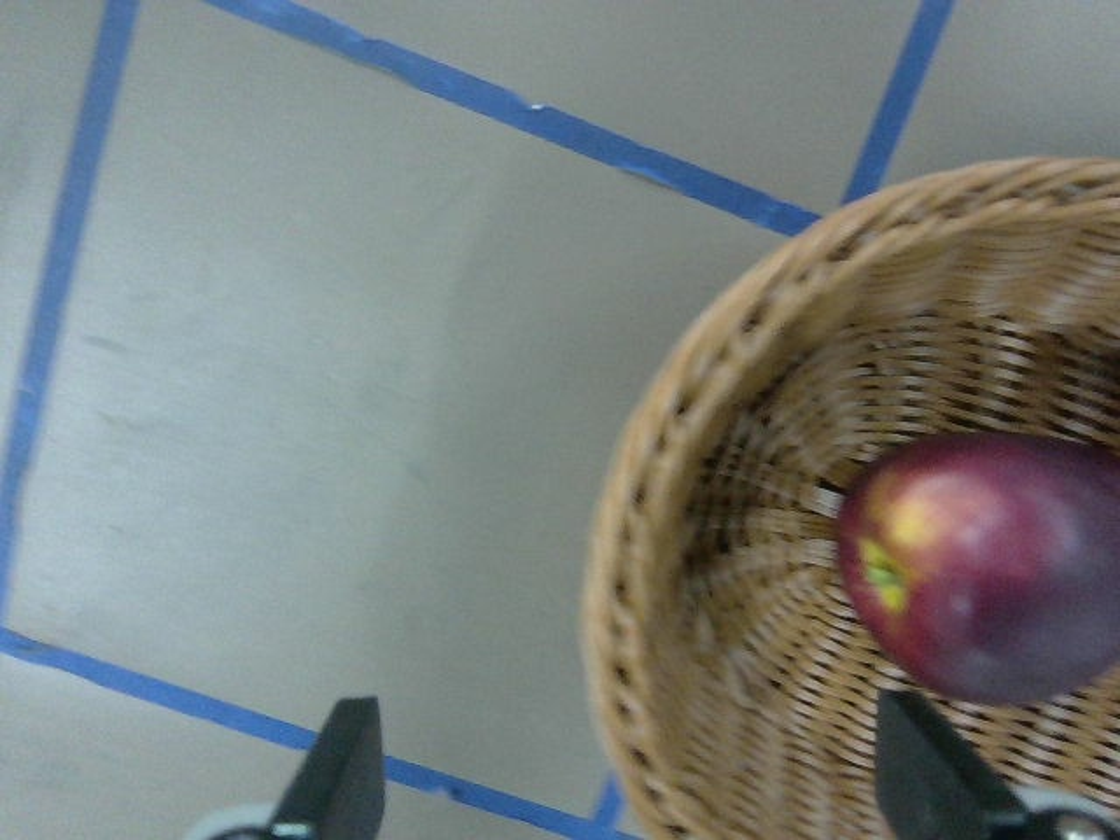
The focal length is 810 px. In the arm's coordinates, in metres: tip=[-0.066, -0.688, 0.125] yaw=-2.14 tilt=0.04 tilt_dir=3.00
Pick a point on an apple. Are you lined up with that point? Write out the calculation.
Apple: at (977, 541)
Where the gripper would land: (605, 608)
Gap right in the picture ≈ 0.096 m
Gap up in the picture ≈ 0.016 m
Picture right, in the arm's axes = (cos(yaw), sin(yaw)) = (cos(-2.14), sin(-2.14)) = (-0.539, -0.842)
Picture up, in the arm's axes = (-sin(yaw), cos(yaw)) = (0.842, -0.539)
Move = gap right × picture right + gap up × picture up = 0.096 × (-0.539, -0.842) + 0.016 × (0.842, -0.539) = (-0.038, -0.089) m
Goal = tip + move = (-0.066, -0.688) + (-0.038, -0.089) = (-0.104, -0.777) m
Distance to move = √((-0.038)² + (-0.089)²) = 0.097 m
Lined up (within 0.02 m)? 0.097 ≥ 0.02, so no
